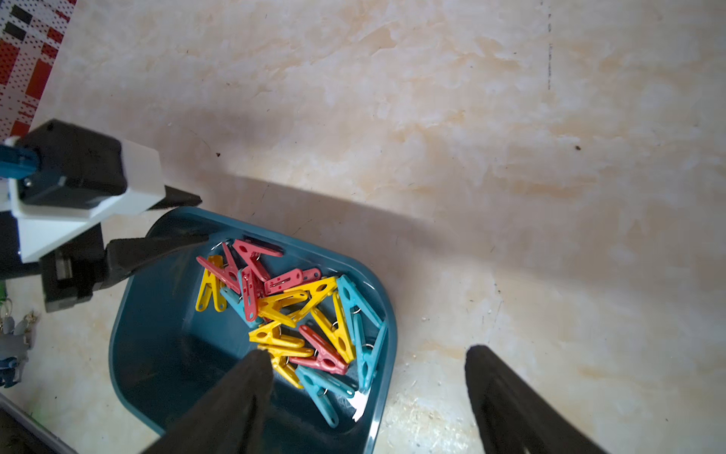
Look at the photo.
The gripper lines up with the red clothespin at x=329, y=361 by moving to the left.
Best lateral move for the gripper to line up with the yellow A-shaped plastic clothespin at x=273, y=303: left.
